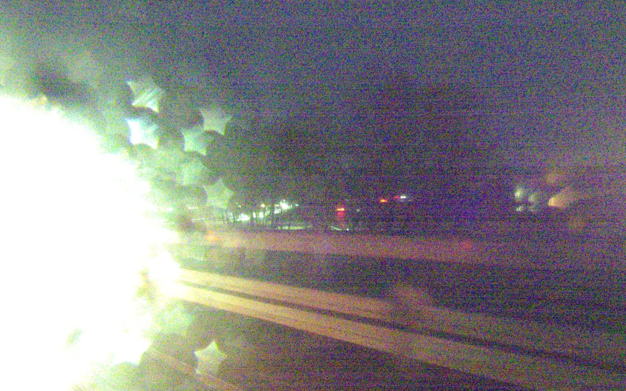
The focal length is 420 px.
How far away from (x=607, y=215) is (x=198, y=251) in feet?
124

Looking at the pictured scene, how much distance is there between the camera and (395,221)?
2763 centimetres

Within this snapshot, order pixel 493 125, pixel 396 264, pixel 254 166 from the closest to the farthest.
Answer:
pixel 396 264 → pixel 493 125 → pixel 254 166

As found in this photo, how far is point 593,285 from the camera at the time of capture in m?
2.23

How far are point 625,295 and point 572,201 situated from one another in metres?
38.7

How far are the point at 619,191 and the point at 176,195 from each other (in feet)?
131

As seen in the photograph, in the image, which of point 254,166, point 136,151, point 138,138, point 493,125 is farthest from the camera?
point 254,166

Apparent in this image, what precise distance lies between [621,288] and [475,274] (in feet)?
2.62

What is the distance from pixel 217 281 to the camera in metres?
27.4

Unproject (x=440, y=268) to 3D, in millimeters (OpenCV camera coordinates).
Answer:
(890, 500, 2873)

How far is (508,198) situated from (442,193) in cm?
394

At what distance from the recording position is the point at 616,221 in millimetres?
34276

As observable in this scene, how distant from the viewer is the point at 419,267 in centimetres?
303

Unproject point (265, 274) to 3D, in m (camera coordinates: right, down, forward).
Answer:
(-3.28, 5.35, 29.22)

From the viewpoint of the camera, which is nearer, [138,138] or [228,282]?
[228,282]

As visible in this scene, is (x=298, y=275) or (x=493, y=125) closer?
(x=493, y=125)

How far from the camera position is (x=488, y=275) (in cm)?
264

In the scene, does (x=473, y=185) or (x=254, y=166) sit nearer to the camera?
(x=473, y=185)

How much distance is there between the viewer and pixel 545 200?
3406 centimetres

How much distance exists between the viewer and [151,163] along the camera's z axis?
28489 millimetres

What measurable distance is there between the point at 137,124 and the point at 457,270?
31.4 meters

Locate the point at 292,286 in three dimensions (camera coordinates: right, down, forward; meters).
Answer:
(-1.34, 5.78, 27.38)

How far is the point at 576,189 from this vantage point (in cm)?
3428
